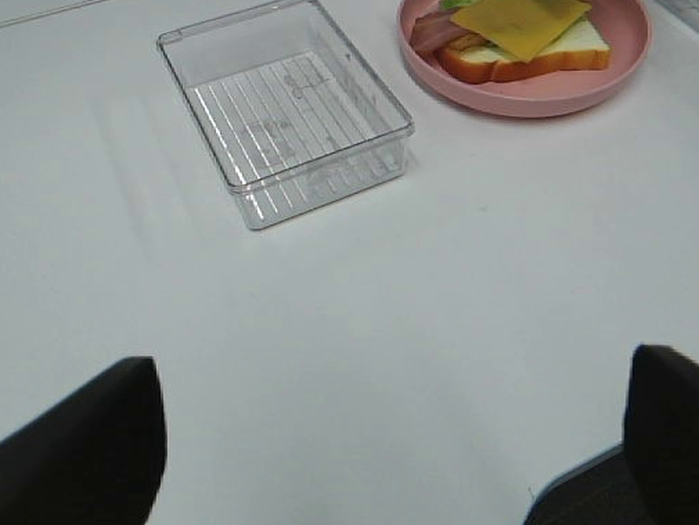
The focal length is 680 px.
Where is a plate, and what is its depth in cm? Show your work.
Pixel: (557, 93)
Opposite edges: (399, 35), (651, 35)
Size in pixels = 651 - 399 = 252 px
True size ≈ 20.6 cm
Depth = focal length · true size / size in pixels = 680 · 20.6 / 252 = 55.6 cm
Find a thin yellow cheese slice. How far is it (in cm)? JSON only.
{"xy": [521, 17], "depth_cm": 56.7}
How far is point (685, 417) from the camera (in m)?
0.100
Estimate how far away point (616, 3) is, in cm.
59.9
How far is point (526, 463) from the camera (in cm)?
35.9
